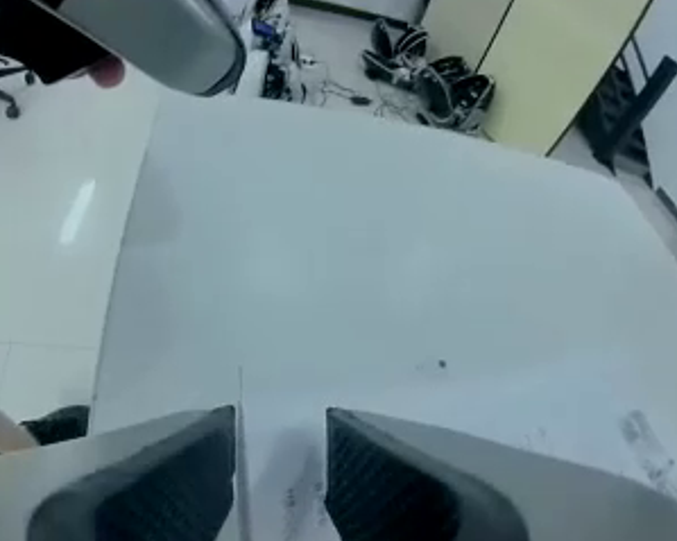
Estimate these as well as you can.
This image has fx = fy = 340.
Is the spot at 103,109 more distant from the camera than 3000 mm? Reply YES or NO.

NO

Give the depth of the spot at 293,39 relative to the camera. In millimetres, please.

about 1553 mm

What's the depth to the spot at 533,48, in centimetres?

about 186.1 cm

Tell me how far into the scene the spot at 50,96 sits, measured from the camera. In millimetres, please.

about 1225 mm

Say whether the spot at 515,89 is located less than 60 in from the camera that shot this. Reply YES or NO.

NO

